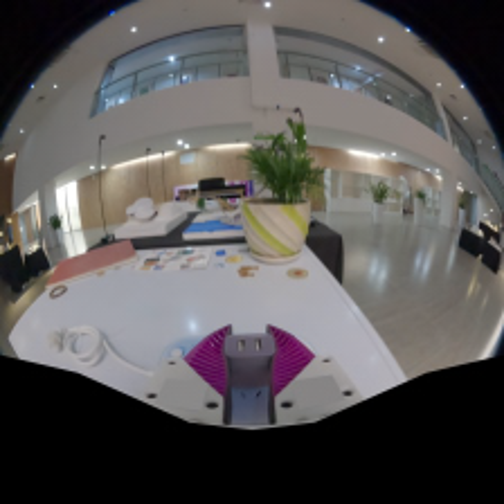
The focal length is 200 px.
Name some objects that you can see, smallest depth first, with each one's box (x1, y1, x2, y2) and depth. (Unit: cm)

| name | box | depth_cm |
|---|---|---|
| potted green plant | [241, 108, 324, 263] | 43.5 |
| round wooden coaster | [288, 268, 308, 279] | 44.7 |
| sticker sheet | [135, 248, 212, 272] | 56.0 |
| potted green plant | [367, 180, 392, 223] | 388.1 |

